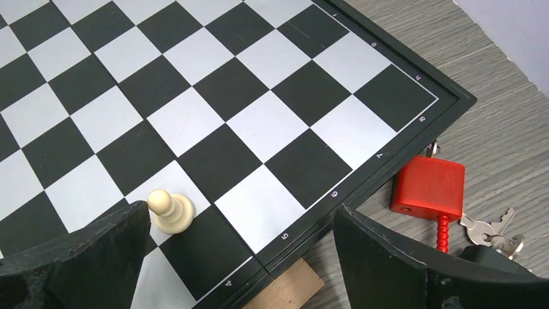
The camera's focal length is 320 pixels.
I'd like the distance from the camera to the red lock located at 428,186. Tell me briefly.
Estimated at 17 cm.
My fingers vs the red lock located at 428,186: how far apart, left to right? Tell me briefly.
About 10 cm right.
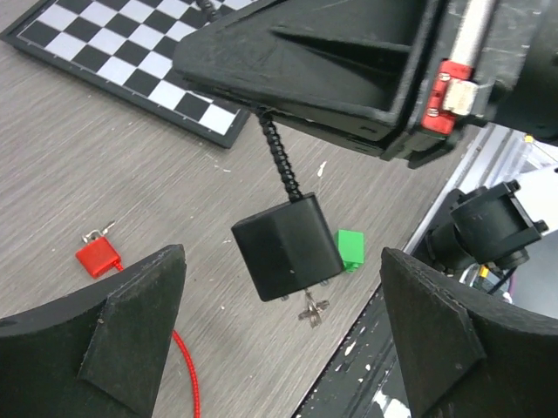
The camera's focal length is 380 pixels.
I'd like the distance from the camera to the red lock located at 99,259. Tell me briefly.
Estimated at 39 cm.
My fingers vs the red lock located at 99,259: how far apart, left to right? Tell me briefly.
About 19 cm left.
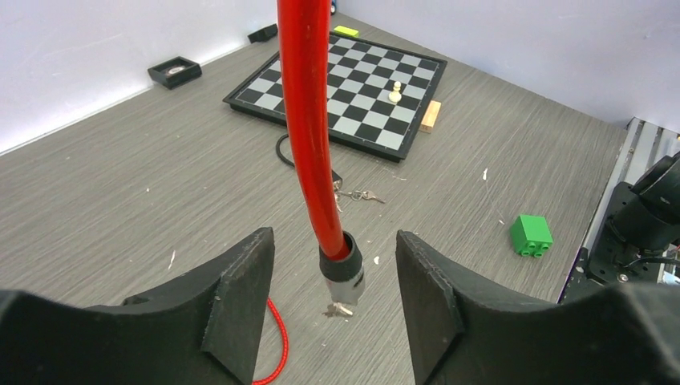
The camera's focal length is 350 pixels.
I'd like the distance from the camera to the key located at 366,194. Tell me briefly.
Estimated at 48 cm.
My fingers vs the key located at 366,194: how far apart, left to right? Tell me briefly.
About 4 cm right.
